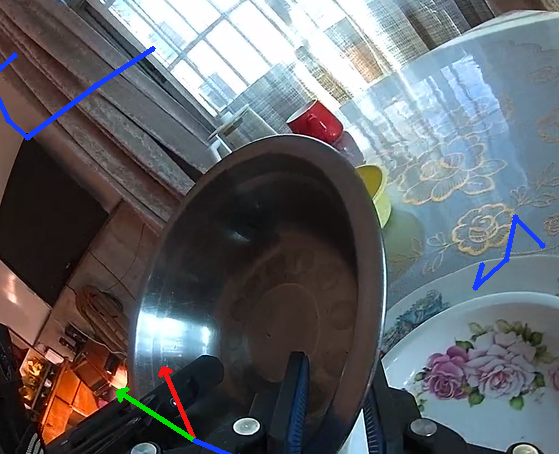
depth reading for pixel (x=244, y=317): 20.2cm.
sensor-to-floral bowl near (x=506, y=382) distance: 12.6cm.
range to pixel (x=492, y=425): 11.7cm.
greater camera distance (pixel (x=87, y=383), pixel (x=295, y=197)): Pixel (x=87, y=383).
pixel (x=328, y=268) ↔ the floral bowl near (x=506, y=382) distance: 11.0cm.
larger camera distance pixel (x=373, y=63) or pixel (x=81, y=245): Pixel (x=81, y=245).
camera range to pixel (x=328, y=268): 16.5cm.
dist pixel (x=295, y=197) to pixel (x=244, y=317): 8.3cm.
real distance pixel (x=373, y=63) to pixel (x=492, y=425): 109.2cm.
